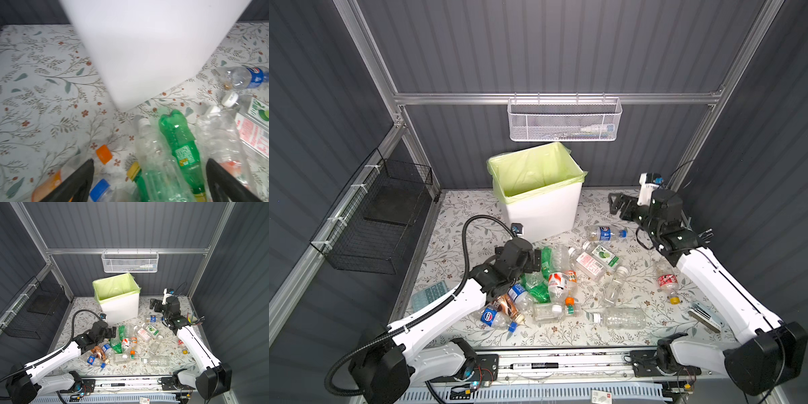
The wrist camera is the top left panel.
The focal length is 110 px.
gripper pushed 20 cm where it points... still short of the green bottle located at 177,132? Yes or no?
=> No.
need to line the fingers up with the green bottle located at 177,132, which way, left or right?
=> Right, no doubt.
